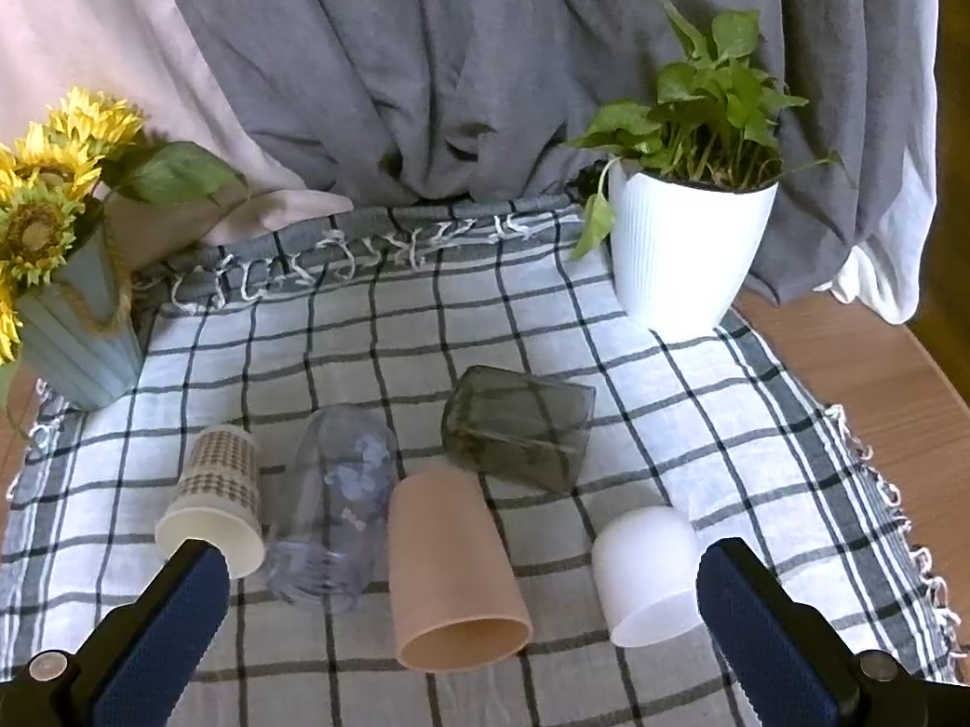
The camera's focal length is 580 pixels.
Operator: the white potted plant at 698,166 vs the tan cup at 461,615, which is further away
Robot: white potted plant
